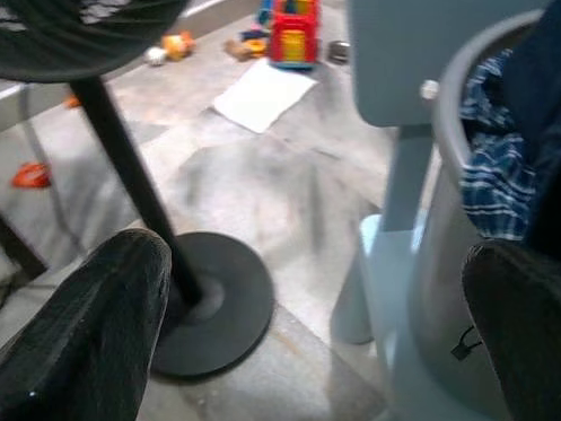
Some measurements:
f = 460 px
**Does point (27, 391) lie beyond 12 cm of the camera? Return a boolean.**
False

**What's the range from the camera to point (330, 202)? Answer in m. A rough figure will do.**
1.01 m from the camera.

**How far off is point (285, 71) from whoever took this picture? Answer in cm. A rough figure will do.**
Looks like 129 cm.

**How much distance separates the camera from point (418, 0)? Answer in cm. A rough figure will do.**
41 cm from the camera.

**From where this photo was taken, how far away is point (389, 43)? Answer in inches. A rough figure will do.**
17 in.

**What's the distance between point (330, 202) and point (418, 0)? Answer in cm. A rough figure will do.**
About 62 cm, straight-line.

